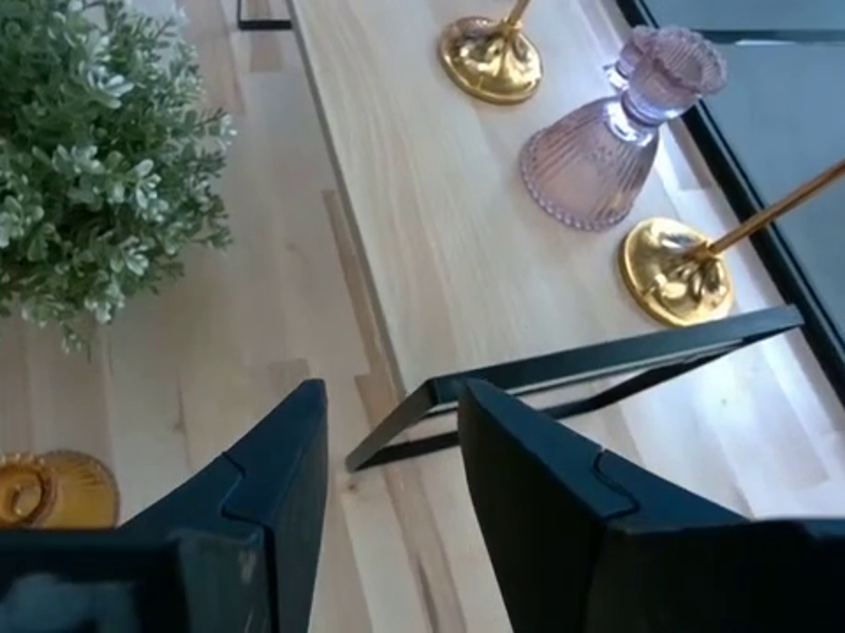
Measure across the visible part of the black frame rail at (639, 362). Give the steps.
Actual size ≈ 21.7 cm
Endpoints: (372, 430), (801, 321)
Apparent size = √((801 − 372)² + (430 − 321)²) = 443 px
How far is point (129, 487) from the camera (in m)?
0.349
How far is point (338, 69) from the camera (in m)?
0.322
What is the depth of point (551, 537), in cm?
7.2
